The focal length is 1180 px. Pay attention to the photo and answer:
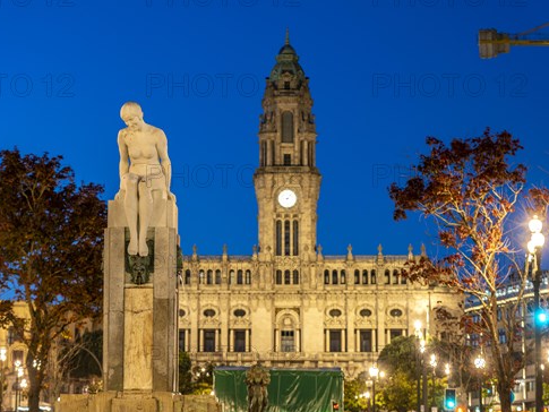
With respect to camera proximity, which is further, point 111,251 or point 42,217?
point 42,217

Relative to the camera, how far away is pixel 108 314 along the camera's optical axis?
64.1ft

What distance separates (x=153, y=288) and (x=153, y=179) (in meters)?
1.90

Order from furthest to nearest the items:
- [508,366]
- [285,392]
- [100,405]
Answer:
[285,392] → [508,366] → [100,405]

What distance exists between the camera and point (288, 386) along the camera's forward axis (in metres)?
54.0

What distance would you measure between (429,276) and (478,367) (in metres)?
23.5

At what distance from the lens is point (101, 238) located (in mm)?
39822

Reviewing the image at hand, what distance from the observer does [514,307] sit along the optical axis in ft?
109

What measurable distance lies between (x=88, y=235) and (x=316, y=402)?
18.4 m

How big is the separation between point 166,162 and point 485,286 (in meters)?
16.7

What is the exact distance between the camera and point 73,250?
1525 inches

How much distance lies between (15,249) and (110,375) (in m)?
19.8

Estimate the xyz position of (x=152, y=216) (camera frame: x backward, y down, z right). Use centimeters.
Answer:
(-2000, 18, -208)

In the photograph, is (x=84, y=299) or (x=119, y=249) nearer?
(x=119, y=249)

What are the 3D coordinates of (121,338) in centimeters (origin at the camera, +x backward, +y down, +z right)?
(-1960, 222, -255)

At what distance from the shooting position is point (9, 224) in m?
38.1

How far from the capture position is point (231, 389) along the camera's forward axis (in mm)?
53281

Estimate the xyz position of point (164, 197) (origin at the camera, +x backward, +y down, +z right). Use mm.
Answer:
(-20099, -145, -1877)

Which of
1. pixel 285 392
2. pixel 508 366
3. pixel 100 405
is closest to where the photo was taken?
pixel 100 405

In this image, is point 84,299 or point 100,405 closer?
point 100,405

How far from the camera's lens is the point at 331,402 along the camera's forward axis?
53817 mm

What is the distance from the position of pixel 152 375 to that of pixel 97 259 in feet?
64.7

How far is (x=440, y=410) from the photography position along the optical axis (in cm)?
7302
